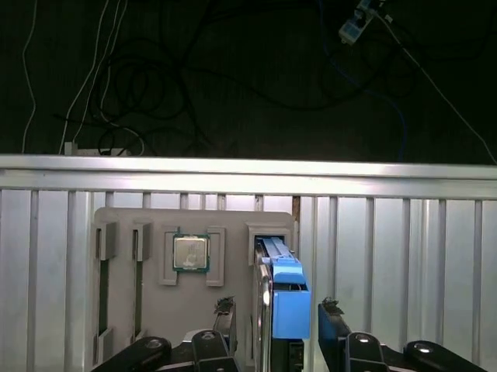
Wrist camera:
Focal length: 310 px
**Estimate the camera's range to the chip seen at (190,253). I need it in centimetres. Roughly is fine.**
The camera is 31 centimetres from the chip seen at (190,253).

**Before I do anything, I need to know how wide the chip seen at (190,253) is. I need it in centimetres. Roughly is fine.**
Close to 4 centimetres.

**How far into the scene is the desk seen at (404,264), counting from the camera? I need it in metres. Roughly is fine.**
0.33 metres or so.

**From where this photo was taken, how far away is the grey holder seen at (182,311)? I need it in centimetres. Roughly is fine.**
That's 32 centimetres.

